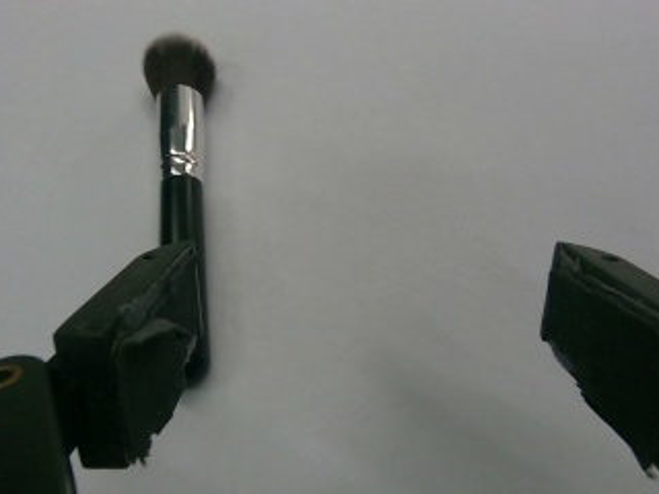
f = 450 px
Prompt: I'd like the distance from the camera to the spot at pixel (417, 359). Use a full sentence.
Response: The spot at pixel (417, 359) lies at roughly 149mm from the camera.

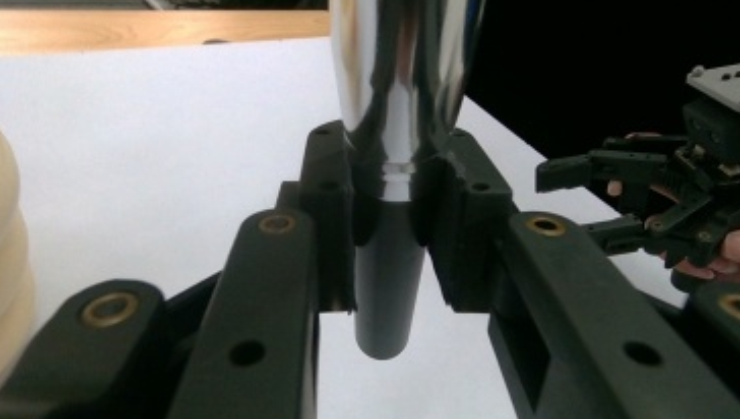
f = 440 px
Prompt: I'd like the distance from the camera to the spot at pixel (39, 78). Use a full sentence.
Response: The spot at pixel (39, 78) lies at roughly 295mm from the camera.

